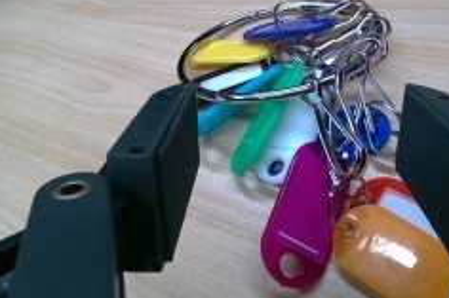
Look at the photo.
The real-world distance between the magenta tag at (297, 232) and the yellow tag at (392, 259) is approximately 0.027 metres.
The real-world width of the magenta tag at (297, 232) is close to 0.017 metres.
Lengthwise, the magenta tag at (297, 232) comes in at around 0.041 metres.
